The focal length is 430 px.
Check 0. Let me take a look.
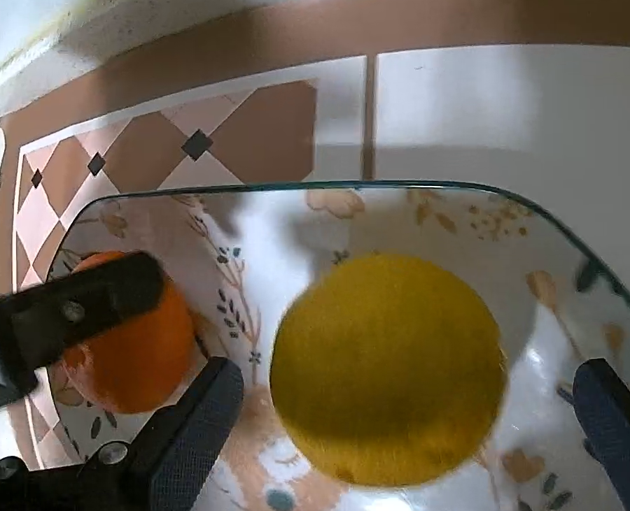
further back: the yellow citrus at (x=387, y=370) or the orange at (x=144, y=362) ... The orange.
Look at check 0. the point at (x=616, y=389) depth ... 79 mm.
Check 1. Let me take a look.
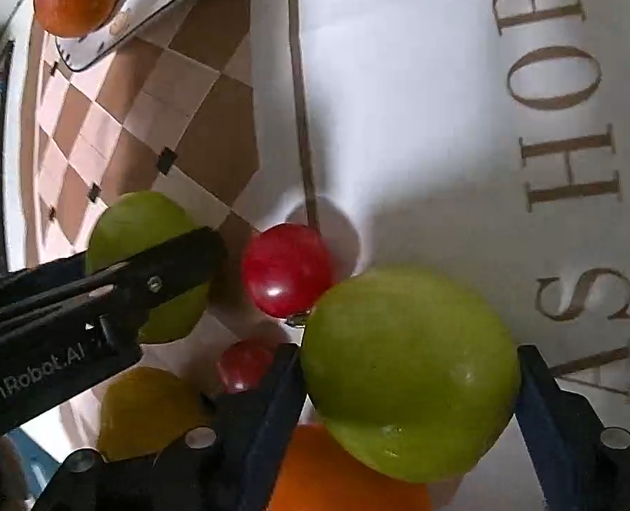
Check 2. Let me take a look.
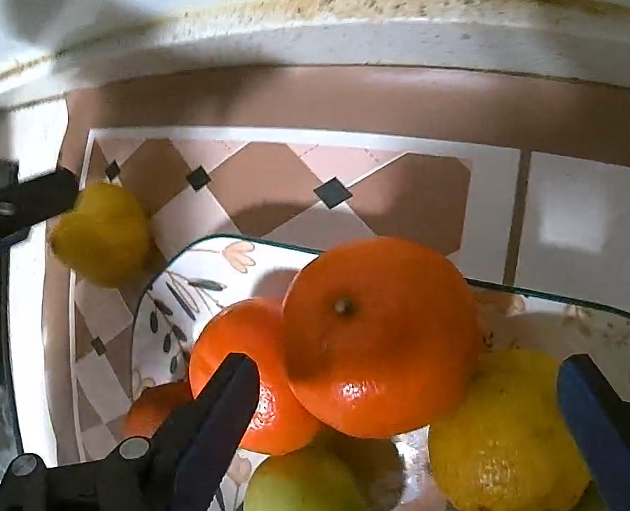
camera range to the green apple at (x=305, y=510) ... 149 mm.
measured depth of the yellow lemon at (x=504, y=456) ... 106 mm.
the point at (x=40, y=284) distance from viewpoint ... 321 mm.
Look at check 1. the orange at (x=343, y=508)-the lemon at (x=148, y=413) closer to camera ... The orange.
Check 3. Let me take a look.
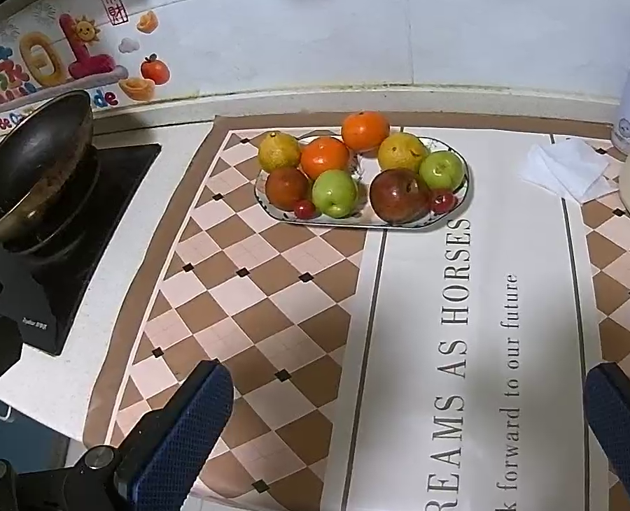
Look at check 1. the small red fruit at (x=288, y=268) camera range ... 135 mm.
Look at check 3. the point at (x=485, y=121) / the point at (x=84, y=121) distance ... 622 mm.
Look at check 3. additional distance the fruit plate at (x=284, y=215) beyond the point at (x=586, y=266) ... 124 mm.
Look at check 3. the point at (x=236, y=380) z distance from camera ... 460 mm.
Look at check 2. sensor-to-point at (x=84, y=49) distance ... 232 mm.
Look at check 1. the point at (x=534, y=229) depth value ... 114 mm.
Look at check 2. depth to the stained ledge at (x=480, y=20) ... 131 mm.
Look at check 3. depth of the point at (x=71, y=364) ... 524 mm.
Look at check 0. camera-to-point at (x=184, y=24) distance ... 193 mm.
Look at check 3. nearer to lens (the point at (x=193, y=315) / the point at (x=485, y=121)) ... The point at (x=193, y=315).
